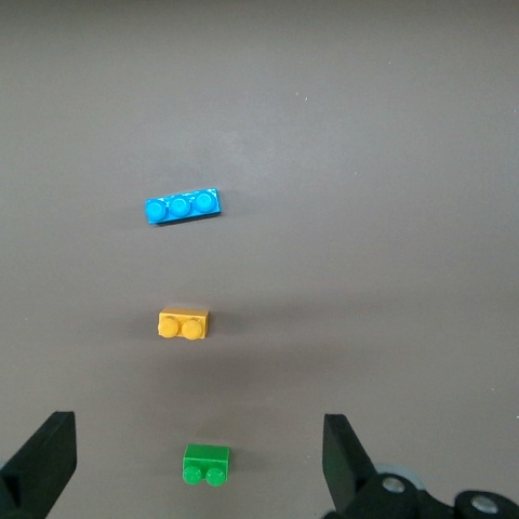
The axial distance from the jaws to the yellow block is 0.381 m.
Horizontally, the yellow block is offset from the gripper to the left.
